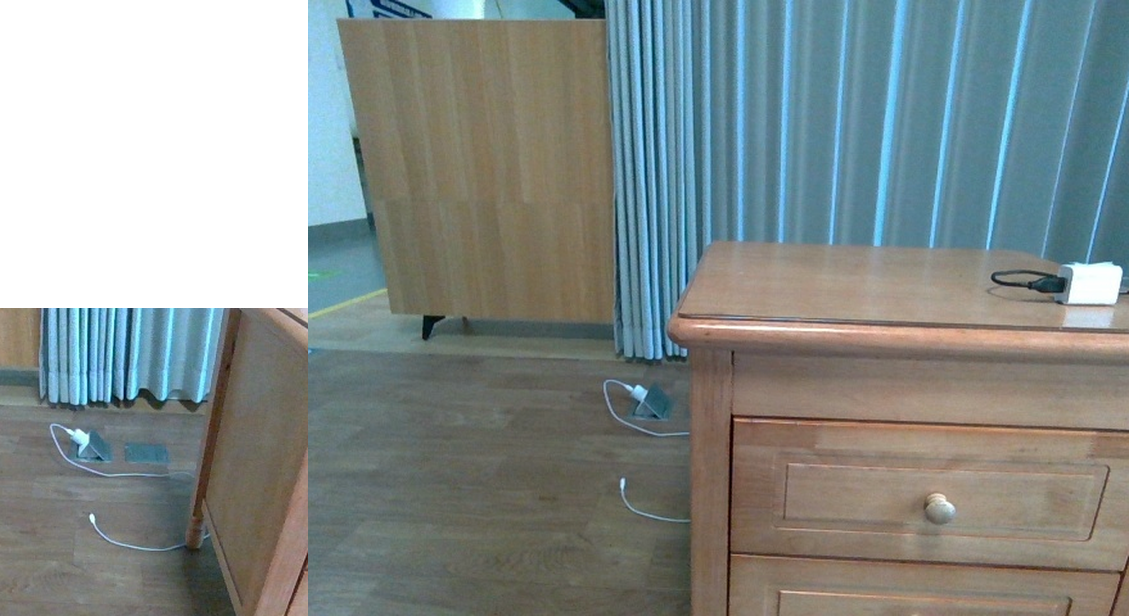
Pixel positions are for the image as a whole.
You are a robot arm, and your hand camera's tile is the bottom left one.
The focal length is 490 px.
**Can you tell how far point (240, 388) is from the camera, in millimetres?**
In this image, the depth of point (240, 388) is roughly 723 mm.

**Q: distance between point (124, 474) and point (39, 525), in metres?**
The direct distance between point (124, 474) and point (39, 525) works out to 0.310 m.

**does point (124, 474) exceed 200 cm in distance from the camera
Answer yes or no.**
no

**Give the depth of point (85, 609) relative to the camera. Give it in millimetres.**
Seen from the camera, point (85, 609) lies at a depth of 825 mm.

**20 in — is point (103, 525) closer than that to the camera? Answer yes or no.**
no

